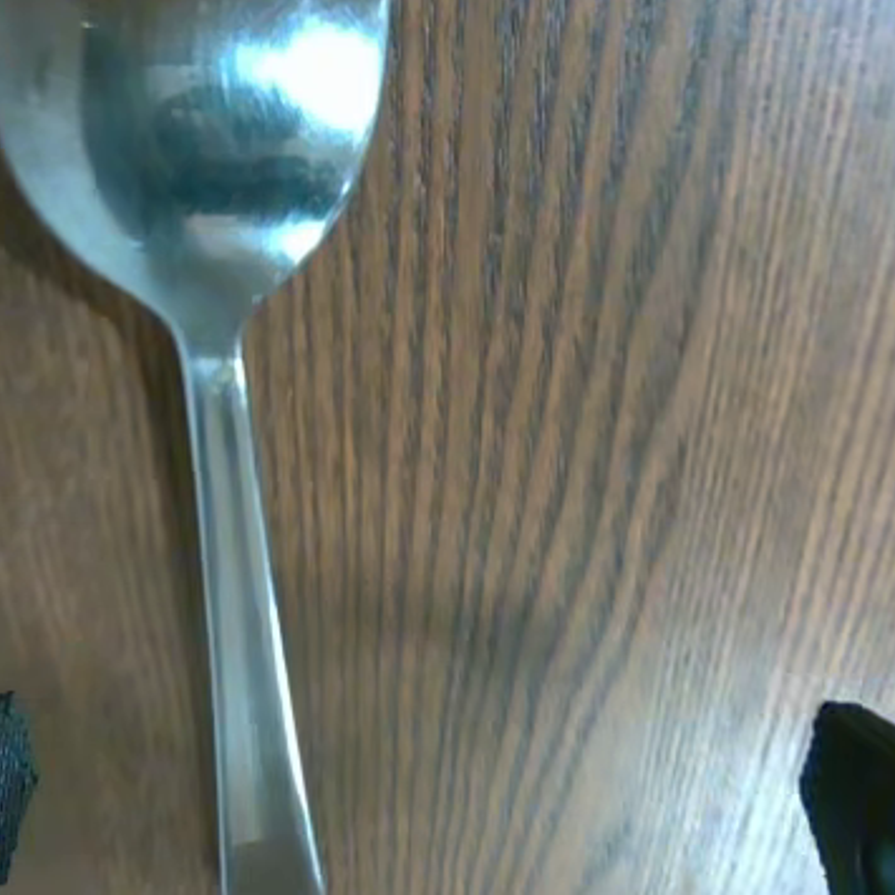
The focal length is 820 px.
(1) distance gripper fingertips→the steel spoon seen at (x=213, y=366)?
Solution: Around 0.053 m.
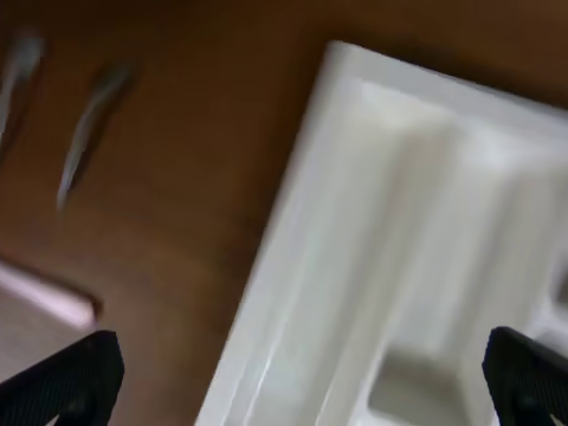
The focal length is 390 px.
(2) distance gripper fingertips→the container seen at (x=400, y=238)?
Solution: Around 0.208 m.
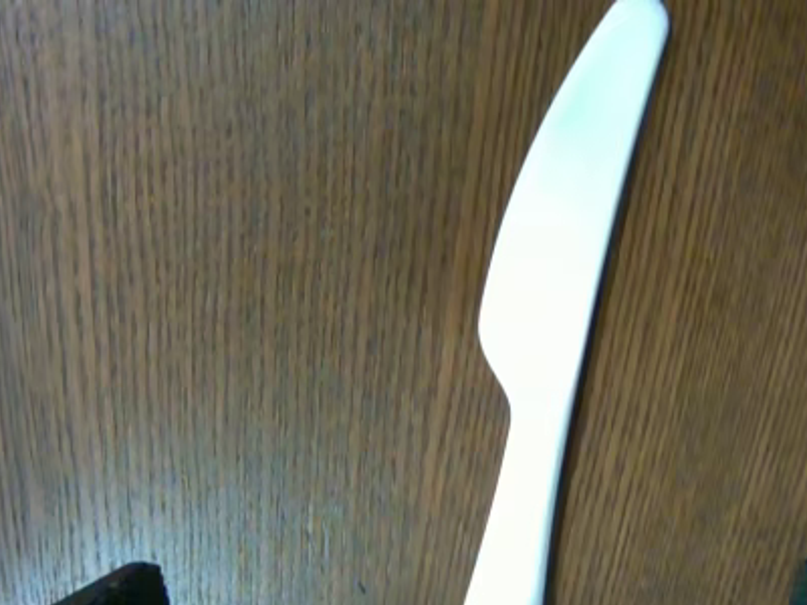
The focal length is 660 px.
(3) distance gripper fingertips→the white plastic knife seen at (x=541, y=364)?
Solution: Around 0.053 m.
